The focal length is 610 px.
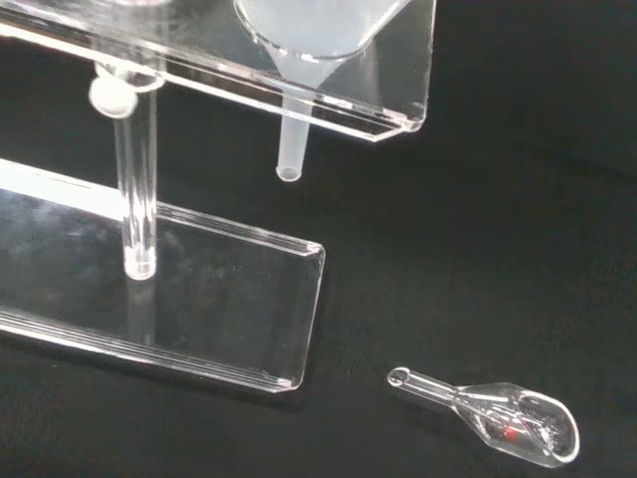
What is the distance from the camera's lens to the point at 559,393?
35.8 cm

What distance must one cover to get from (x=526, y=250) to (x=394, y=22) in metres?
0.256

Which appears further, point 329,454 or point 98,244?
point 98,244

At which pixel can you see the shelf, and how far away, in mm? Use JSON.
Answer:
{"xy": [403, 84], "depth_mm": 183}

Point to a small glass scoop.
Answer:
[508,423]

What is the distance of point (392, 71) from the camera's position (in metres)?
0.186

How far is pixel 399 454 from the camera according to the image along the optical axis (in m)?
0.315

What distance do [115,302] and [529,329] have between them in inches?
9.64

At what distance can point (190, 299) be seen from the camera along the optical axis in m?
0.335

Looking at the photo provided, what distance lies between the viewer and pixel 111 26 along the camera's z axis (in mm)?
171

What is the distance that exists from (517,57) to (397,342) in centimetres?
32.3

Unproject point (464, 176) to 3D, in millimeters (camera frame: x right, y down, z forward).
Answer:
(104, -46, 443)

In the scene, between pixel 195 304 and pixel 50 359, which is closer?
pixel 50 359

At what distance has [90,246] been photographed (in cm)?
33.9

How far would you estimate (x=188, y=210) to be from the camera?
0.368 metres

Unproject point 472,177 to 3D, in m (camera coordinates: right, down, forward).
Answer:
(0.110, -0.045, 0.444)

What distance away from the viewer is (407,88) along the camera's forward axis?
18.3cm

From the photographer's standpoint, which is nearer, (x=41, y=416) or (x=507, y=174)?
(x=41, y=416)

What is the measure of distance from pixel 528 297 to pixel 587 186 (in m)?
0.129

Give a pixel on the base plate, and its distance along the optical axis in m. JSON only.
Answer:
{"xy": [210, 300], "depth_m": 0.337}
